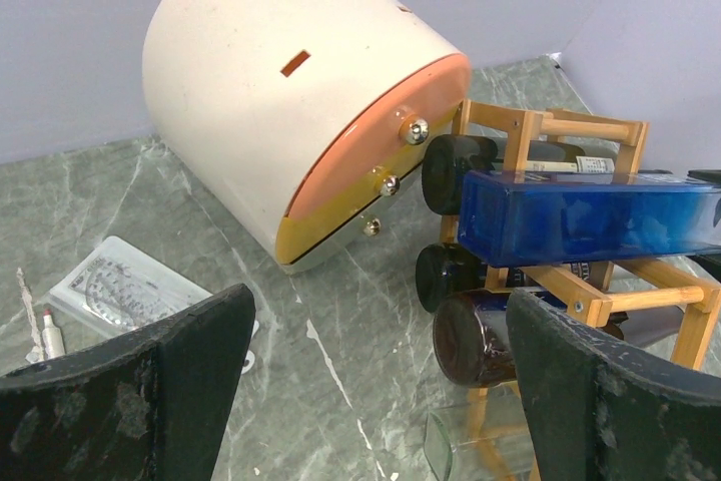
After turning this image 90 degrees to the right, is the blue bottle @ (543,217) in the bottom or top half?
Answer: Bottom
After a vertical cut through the gripper's center, which piece, right or left, should I keep to hold on to the blue bottle @ (543,217)?
Answer: Right
If you pull the rack @ (685,290) toward the centre of the photo, on which side of it are you, left or right?
Answer: Left
